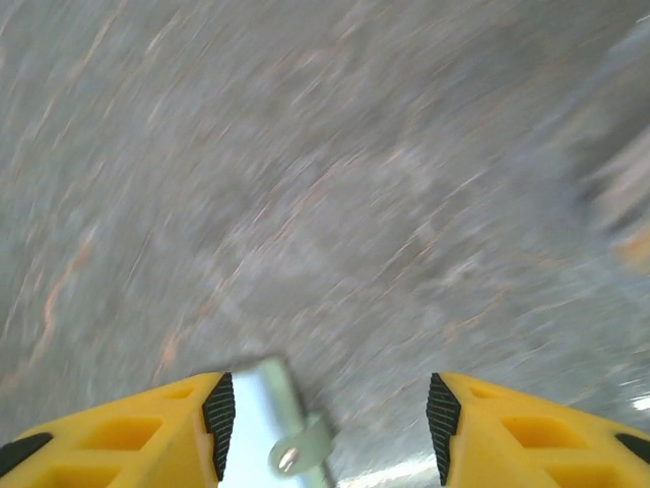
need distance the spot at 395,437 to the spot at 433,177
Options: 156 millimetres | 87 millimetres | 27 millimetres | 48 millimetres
156 millimetres
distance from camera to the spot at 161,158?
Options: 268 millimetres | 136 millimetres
268 millimetres
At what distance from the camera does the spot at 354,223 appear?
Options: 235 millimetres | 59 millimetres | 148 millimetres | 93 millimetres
235 millimetres
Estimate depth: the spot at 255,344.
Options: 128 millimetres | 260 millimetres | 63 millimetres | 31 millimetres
260 millimetres
